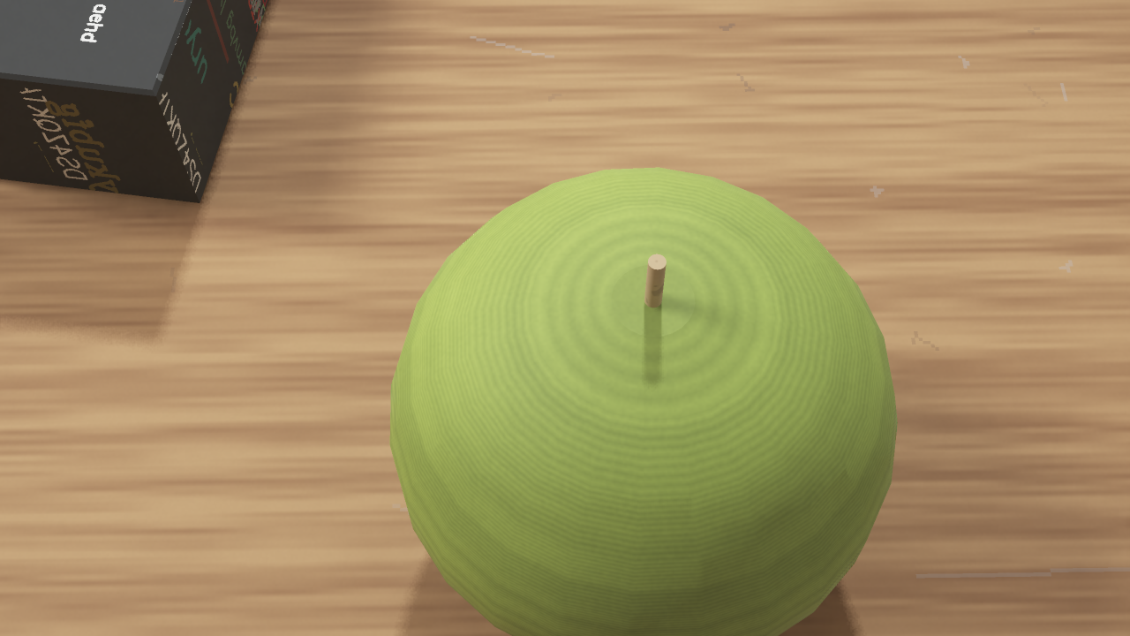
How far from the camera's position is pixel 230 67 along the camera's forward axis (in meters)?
0.30

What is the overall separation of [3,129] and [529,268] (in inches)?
5.52

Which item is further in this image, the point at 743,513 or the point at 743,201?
the point at 743,201

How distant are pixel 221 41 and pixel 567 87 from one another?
0.253ft

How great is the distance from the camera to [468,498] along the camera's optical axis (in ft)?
0.65

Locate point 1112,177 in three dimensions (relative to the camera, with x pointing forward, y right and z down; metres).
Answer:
(0.298, 0.120, -0.031)

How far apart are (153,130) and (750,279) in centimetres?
13.7

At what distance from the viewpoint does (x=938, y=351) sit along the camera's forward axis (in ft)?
0.91

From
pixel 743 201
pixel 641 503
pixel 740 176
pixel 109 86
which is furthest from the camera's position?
pixel 740 176

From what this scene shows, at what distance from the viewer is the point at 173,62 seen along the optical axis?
0.27 metres

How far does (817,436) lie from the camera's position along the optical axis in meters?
0.19

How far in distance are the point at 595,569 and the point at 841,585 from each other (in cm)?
7.8

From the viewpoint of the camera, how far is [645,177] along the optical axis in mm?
214

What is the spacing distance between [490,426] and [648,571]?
3.0 cm

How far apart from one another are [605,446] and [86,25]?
152 mm

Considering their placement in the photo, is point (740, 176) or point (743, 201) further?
point (740, 176)

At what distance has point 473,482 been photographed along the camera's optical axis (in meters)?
0.20

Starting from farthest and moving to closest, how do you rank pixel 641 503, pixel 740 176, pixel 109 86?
pixel 740 176 > pixel 109 86 > pixel 641 503

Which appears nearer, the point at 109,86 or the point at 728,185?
the point at 728,185

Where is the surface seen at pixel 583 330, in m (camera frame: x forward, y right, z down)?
(0.193, 0.003, 0.002)

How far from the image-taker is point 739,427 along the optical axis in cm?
18.9

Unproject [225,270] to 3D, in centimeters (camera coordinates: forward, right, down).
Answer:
(28.7, -7.2, -1.0)

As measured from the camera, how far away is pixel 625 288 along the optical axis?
0.640 ft
